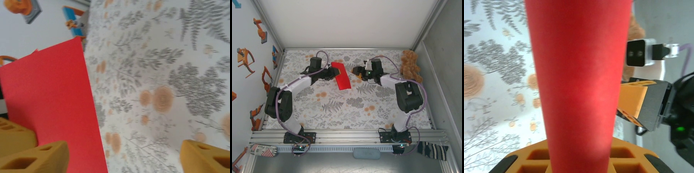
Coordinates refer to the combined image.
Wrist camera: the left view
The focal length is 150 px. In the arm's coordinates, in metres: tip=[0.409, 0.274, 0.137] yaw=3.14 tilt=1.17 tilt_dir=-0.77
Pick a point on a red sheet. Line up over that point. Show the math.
Red sheet: pixel (50, 108)
Spot straight below the gripper: (227, 139)
Offset right in the picture ≈ -0.068 m
Offset up in the picture ≈ 0.030 m
Picture right, in the arm's axes = (cos(yaw), sin(yaw)) = (cos(3.14), sin(3.14)) = (-1.000, 0.002)
Picture up, in the arm's axes = (-sin(yaw), cos(yaw)) = (-0.002, -1.000)
Move = offset right * picture right + offset up * picture up = -0.068 * (-1.000, 0.002) + 0.030 * (-0.002, -1.000) = (0.068, -0.030) m
Target = tip + move = (0.409, 0.274) + (0.068, -0.030) = (0.477, 0.244) m
Length of the move = sqrt(0.068^2 + (-0.030)^2) = 0.074 m
Lined up before moving (within 0.02 m)? 0.074 >= 0.02, so no
